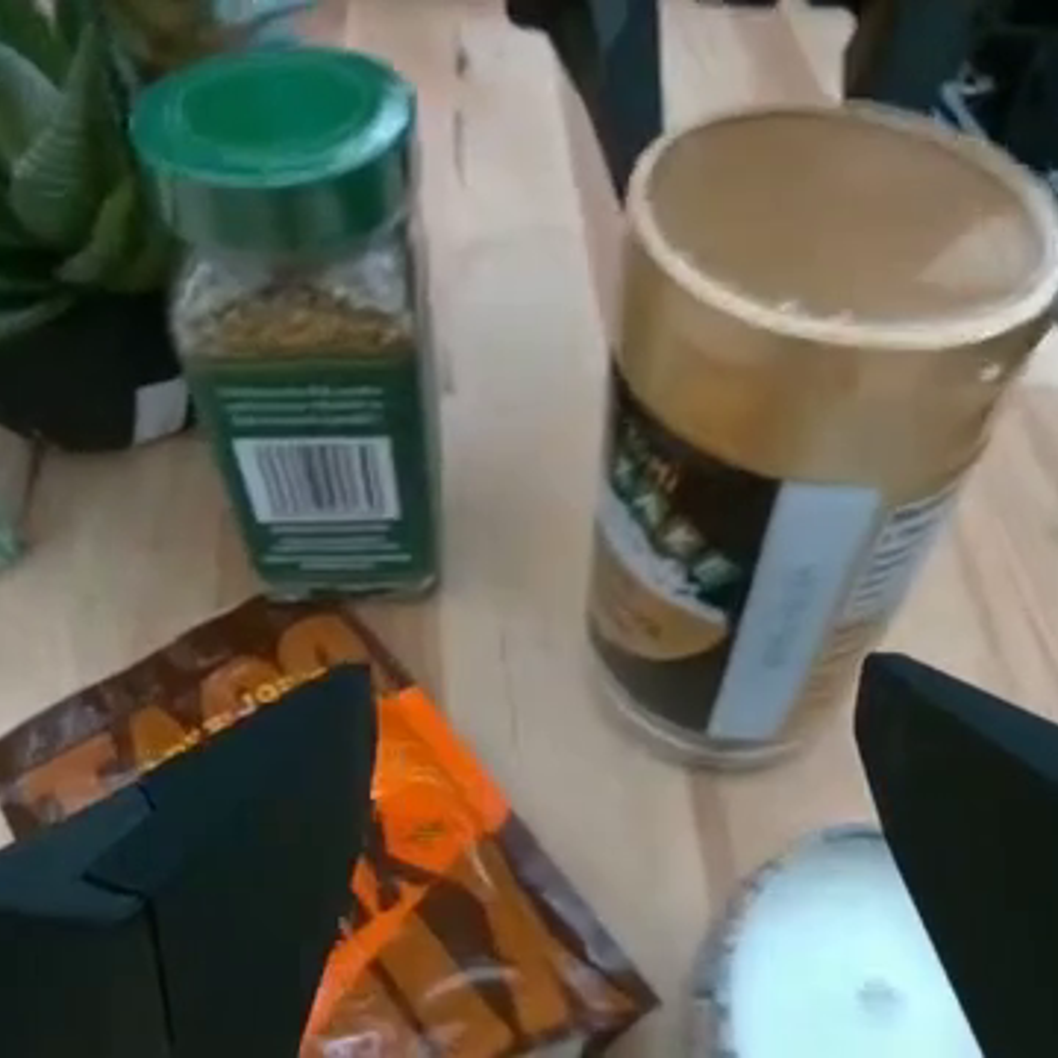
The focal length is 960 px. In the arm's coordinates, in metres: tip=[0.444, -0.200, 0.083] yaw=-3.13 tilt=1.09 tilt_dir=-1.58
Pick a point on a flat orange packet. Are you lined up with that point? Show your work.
Flat orange packet: pixel (448, 918)
Spot straight below the gripper: (589, 919)
Gap right in the image ~ -0.023 m
Gap up in the image ~ -0.002 m
Image right, in the arm's axes = (cos(yaw), sin(yaw)) = (cos(-3.13), sin(-3.13)) = (-1.000, -0.012)
Image up, in the arm's axes = (-sin(yaw), cos(yaw)) = (0.012, -1.000)
Move = gap right * image right + gap up * image up = -0.023 * (-1.000, -0.012) + (-0.002) * (0.012, -1.000) = (0.023, 0.002) m
Goal = tip + move = (0.444, -0.200) + (0.023, 0.002) = (0.467, -0.198) m
Distance to move = sqrt(0.023**2 + 0.002**2) = 0.023 m
Lined up (within 0.02 m)? 0.023 >= 0.02, so no
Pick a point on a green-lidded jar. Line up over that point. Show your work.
Green-lidded jar: pixel (292, 307)
Spot straight below the gripper: (589, 919)
Gap right in the image ~ -0.050 m
Gap up in the image ~ 0.070 m
Image right, in the arm's axes = (cos(yaw), sin(yaw)) = (cos(-3.13), sin(-3.13)) = (-1.000, -0.012)
Image up, in the arm's axes = (-sin(yaw), cos(yaw)) = (0.012, -1.000)
Move = gap right * image right + gap up * image up = -0.050 * (-1.000, -0.012) + 0.070 * (0.012, -1.000) = (0.051, -0.069) m
Goal = tip + move = (0.444, -0.200) + (0.051, -0.069) = (0.495, -0.269) m
Distance to move = sqrt(0.051**2 + (-0.069)**2) = 0.086 m
Already lined up (within 0.02 m)? 0.086 >= 0.02, so no
